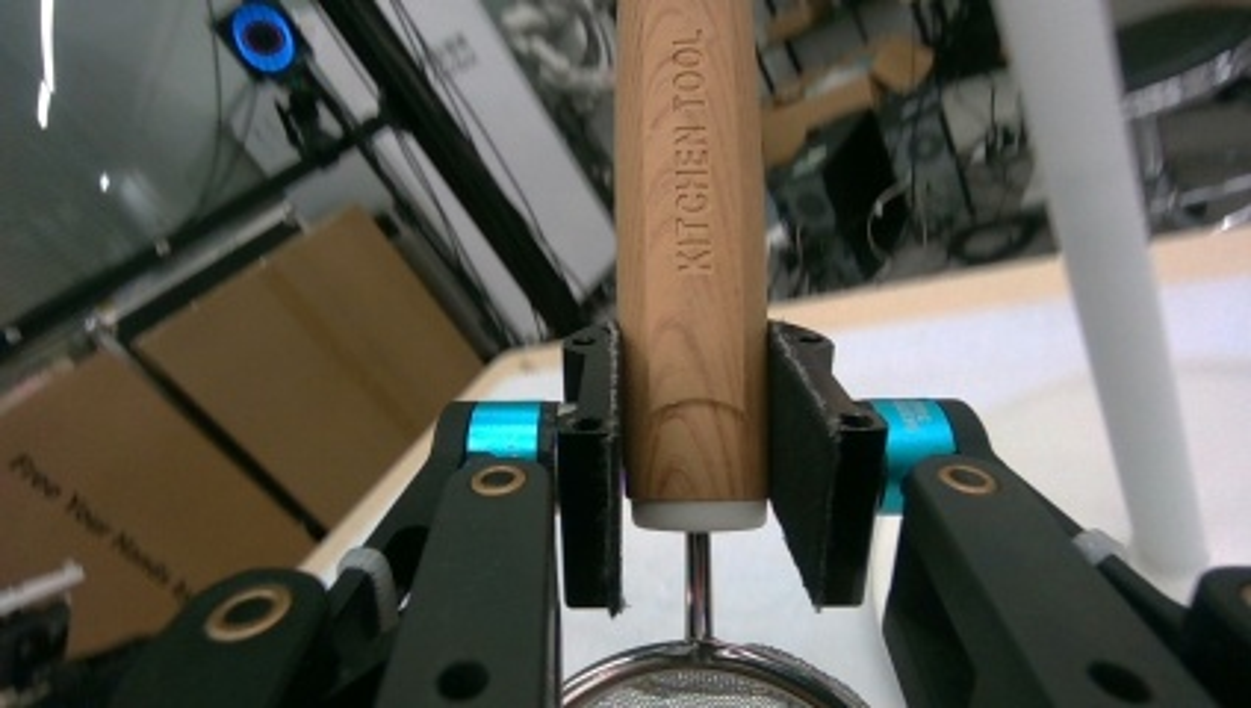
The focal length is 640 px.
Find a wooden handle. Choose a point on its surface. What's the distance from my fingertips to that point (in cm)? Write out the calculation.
Where the fingertips would meet: at (675, 390), depth ~ 11.2 cm
Wooden handle: at (688, 104), depth ~ 10.1 cm
Ahead = object depth - fingertip depth = 10.1 - 11.2 = -1.1 cm
Right of the fingertips ~ 0.1 cm
Down from the fingertips ~ -4.6 cm
Distance = sqrt(ahead**2 + right**2 + down**2) = sqrt((-1.1)**2 + 0.1**2 + (-4.6)**2) = 4.7 cm
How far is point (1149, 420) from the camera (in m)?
0.185
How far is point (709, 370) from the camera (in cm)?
9.4
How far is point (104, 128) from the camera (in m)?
2.264
